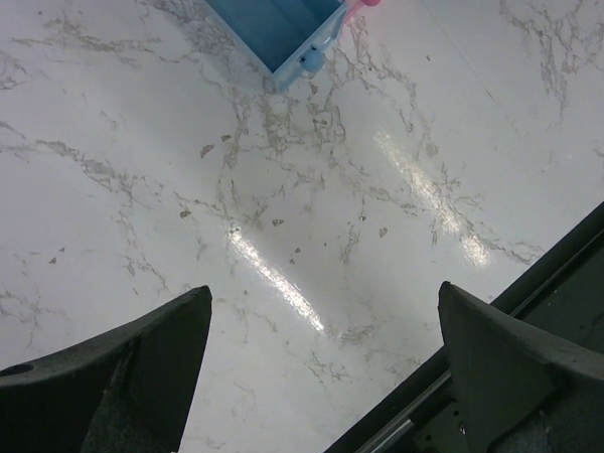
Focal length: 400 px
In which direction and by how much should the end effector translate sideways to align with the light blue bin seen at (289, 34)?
left by 0.032 m
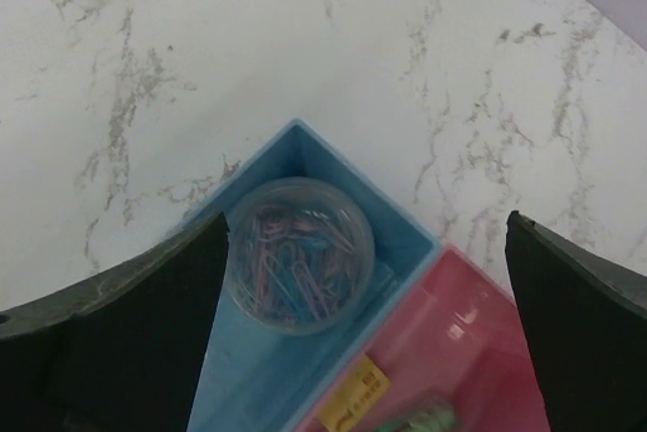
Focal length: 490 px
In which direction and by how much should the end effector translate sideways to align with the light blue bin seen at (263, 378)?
left by 0.046 m
